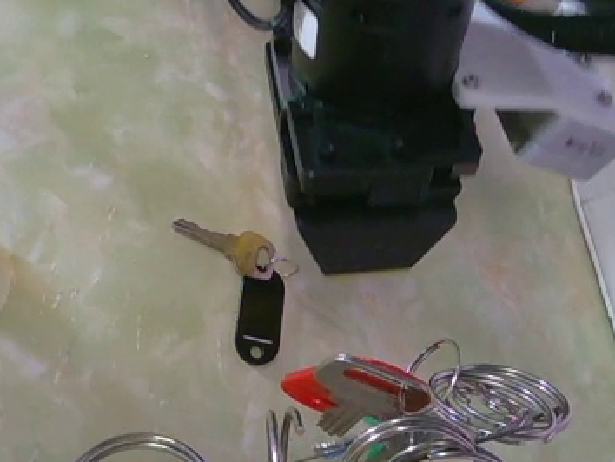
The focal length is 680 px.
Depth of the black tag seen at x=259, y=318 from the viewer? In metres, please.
about 0.32m
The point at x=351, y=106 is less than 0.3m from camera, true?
yes
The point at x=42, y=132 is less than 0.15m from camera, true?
no
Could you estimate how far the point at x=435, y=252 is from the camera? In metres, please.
about 0.39m
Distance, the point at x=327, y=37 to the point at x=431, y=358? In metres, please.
about 0.21m
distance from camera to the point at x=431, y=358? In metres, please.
about 0.37m
